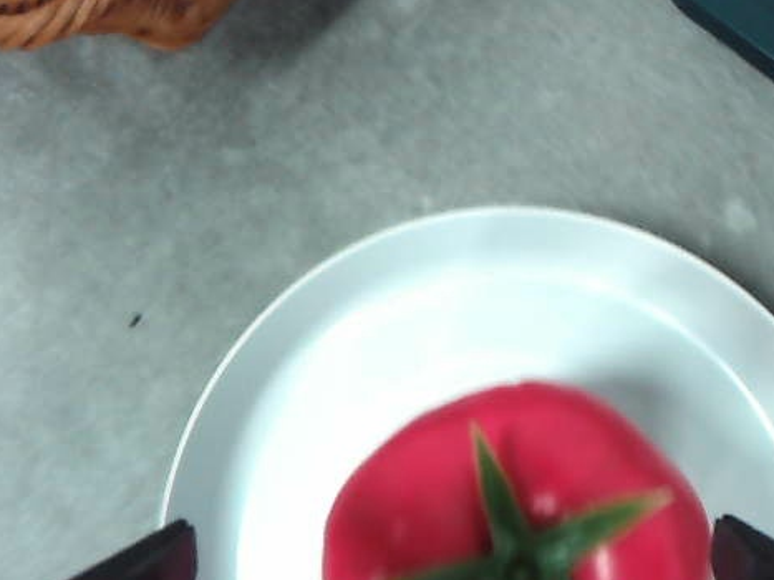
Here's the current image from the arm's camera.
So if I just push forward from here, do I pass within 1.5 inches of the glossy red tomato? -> yes
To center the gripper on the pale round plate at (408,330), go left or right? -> left
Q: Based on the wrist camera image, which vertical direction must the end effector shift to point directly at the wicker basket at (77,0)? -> up
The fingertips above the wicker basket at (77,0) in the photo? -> no
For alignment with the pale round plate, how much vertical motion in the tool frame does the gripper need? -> 0.1 inches up
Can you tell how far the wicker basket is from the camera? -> approx. 7.8 inches
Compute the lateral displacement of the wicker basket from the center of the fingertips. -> 3.9 inches left
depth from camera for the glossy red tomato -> approx. 5.5 inches
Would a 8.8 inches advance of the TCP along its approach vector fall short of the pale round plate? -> no
